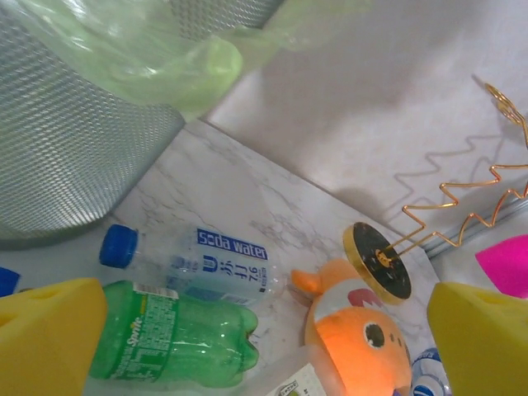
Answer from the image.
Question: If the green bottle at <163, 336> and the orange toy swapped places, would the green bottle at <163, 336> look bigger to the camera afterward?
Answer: no

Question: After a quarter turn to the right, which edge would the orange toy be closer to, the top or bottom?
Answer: bottom

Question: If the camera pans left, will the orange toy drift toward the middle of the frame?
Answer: no

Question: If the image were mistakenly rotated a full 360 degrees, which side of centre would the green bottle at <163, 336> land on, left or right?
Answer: left

